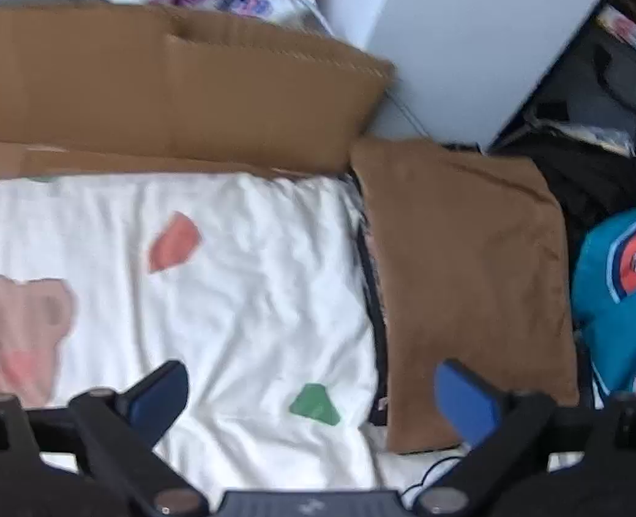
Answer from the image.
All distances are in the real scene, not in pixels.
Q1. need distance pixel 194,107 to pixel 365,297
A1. 308mm

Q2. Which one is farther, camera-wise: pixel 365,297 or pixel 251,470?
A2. pixel 365,297

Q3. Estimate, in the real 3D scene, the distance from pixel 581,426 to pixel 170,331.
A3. 445mm

